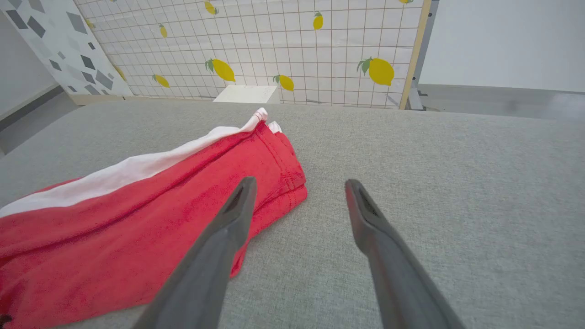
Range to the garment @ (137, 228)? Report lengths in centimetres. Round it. 19cm
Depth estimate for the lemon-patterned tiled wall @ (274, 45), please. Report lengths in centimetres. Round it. 76cm
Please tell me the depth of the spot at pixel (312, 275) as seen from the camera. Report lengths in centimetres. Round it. 16cm
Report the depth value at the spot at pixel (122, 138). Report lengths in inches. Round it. 13in
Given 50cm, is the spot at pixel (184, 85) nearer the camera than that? no
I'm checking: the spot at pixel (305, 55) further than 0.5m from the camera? yes
